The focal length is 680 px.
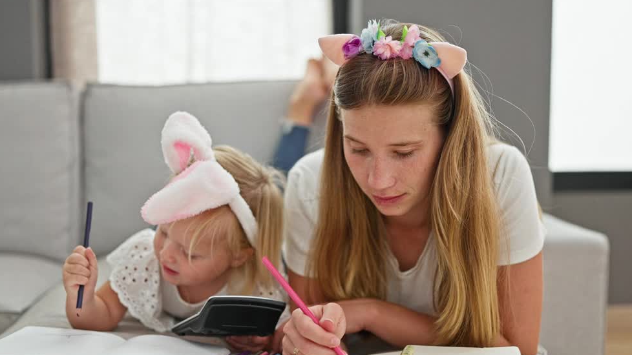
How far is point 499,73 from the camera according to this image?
2804 mm

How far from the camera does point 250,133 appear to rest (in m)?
2.30

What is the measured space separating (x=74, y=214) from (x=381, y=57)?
1488mm

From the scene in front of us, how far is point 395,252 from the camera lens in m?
1.50

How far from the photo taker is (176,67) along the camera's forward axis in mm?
3130

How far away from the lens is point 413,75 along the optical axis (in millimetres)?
1240

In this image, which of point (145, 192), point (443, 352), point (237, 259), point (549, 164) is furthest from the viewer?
point (549, 164)

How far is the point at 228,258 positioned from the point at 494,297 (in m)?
0.61

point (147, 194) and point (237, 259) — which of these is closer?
point (237, 259)

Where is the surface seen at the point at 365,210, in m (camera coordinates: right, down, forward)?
(0.10, 0.07, 1.44)

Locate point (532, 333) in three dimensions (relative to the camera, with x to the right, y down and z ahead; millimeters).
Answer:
(437, 315, 1367)

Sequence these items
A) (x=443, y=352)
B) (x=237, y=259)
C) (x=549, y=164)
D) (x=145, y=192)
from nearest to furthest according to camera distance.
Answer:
(x=443, y=352), (x=237, y=259), (x=145, y=192), (x=549, y=164)

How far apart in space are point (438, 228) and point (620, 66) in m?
2.19

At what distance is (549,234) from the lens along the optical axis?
6.16 ft

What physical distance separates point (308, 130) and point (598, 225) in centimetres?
154

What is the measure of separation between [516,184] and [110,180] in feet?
4.68

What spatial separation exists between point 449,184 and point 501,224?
16cm

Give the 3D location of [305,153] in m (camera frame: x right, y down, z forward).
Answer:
(-0.03, -0.08, 2.29)

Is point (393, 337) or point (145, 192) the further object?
point (145, 192)

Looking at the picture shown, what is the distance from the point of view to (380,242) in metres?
1.48

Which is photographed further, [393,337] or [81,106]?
[81,106]

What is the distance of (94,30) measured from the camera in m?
3.09

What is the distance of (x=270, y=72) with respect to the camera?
10.4 feet
